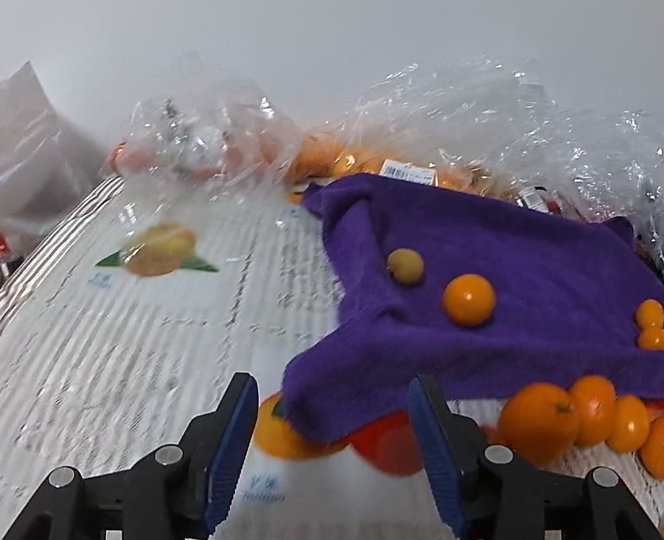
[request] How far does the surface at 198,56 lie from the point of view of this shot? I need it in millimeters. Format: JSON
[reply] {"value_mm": 406}
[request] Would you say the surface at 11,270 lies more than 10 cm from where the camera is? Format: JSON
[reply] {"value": true}
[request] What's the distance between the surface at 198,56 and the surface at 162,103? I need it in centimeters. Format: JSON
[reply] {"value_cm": 15.6}
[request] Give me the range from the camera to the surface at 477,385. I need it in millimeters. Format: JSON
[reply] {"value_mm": 182}
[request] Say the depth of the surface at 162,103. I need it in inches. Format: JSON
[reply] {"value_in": 12.0}
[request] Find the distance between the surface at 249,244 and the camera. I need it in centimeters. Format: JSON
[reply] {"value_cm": 27.9}
